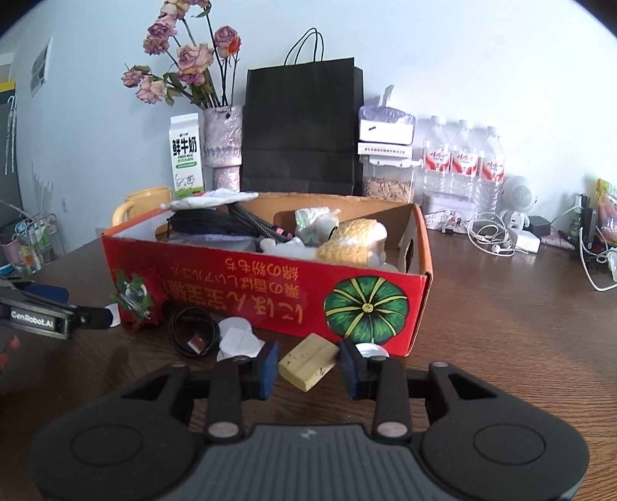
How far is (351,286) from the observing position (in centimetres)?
18.9

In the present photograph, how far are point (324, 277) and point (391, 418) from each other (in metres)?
0.14

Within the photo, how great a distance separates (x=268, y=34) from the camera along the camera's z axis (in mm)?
589

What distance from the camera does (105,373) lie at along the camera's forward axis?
0.17m

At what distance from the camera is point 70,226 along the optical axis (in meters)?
1.25

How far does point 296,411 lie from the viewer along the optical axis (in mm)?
156

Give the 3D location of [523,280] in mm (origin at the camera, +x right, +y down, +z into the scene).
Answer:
(302, 34, 321)

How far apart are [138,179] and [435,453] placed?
1.14 meters

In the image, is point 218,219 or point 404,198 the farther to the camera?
point 404,198

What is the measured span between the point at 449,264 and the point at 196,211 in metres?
0.33

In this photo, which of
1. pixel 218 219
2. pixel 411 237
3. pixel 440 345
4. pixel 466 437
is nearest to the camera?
pixel 466 437

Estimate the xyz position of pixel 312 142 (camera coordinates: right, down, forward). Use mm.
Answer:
(8, -221, 560)

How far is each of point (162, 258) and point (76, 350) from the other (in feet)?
0.41

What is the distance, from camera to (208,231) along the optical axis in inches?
11.27

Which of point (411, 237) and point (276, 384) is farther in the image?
point (411, 237)

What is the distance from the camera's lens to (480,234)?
48.0cm

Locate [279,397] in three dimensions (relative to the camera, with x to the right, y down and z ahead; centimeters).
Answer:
(-1.9, 9.4, 16.6)

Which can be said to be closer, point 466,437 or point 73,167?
point 466,437

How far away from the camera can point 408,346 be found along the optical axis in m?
0.20

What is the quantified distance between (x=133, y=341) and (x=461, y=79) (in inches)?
28.83

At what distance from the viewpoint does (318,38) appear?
55.4cm

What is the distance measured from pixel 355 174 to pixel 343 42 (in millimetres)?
345

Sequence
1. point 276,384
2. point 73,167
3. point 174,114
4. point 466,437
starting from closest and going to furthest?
point 466,437 < point 276,384 < point 174,114 < point 73,167
